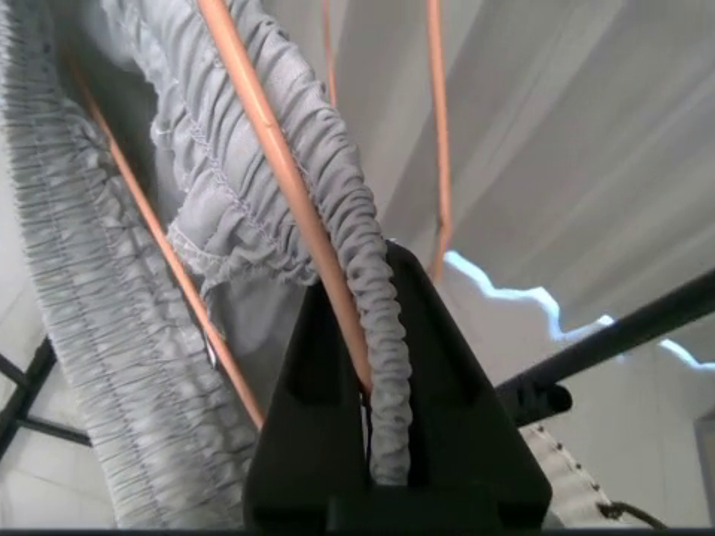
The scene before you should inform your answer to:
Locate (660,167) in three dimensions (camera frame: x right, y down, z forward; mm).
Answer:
(552, -184, 914)

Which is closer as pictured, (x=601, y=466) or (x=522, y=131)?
(x=522, y=131)

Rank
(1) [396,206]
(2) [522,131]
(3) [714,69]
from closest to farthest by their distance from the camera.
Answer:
(3) [714,69]
(2) [522,131]
(1) [396,206]

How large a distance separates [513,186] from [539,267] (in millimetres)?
303

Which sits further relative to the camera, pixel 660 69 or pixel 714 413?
pixel 714 413

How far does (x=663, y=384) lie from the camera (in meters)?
1.378

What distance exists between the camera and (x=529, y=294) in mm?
1379

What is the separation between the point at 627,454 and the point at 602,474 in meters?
0.099

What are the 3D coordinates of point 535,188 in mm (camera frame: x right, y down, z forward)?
(368, -167, 1029)

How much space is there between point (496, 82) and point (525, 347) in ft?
2.433

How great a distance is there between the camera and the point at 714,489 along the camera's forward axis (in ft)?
4.027

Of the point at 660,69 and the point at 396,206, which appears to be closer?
the point at 660,69

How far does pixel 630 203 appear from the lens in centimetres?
100.3

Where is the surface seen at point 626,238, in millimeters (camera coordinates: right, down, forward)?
(578, -63, 1078)

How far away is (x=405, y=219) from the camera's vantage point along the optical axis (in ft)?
3.946

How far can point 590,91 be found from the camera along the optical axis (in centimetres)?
82.4

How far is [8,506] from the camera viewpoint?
2.811 feet

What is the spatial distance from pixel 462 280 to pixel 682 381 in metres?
0.677

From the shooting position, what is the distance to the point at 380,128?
1006 mm

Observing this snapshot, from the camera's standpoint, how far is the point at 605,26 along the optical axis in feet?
2.372

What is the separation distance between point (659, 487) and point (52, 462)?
4.553 ft

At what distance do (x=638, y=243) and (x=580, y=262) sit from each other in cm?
15.7

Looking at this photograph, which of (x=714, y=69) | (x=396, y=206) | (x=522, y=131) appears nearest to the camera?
(x=714, y=69)
